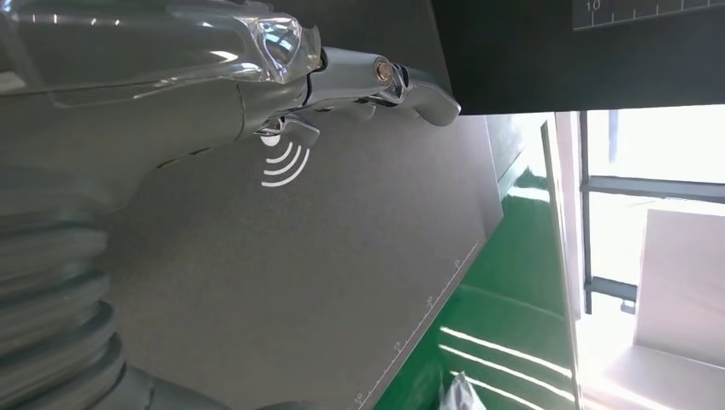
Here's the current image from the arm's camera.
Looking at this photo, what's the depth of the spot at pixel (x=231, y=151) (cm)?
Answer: The spot at pixel (x=231, y=151) sits about 18.0 centimeters away.
